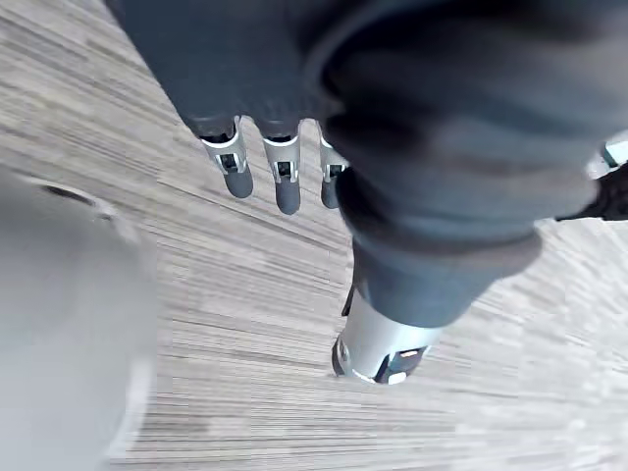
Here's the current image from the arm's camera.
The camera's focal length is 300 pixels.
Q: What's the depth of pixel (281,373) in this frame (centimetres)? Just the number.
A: 66
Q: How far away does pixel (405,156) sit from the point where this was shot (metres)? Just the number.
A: 0.05
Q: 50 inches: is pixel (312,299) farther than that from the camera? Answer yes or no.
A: No
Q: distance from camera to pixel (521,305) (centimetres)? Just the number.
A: 126
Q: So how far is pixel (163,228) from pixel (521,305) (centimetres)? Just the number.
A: 138
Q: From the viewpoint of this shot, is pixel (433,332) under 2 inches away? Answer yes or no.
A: No
